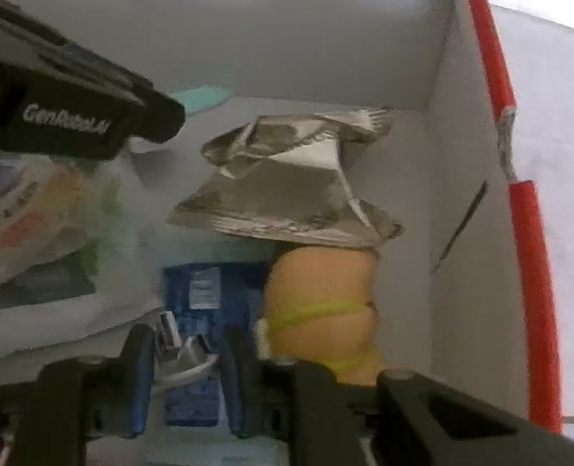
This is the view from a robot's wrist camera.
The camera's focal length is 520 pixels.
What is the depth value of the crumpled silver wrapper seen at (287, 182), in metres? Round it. Approximately 0.21 metres.
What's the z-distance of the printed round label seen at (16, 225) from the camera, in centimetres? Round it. Approximately 17 centimetres.
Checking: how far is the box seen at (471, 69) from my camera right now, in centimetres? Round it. Approximately 20 centimetres.
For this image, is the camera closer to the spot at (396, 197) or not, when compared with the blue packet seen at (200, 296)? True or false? False.
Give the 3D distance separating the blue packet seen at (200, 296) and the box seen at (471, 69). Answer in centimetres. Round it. Approximately 15 centimetres.
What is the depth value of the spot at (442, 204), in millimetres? Approximately 240 millimetres.
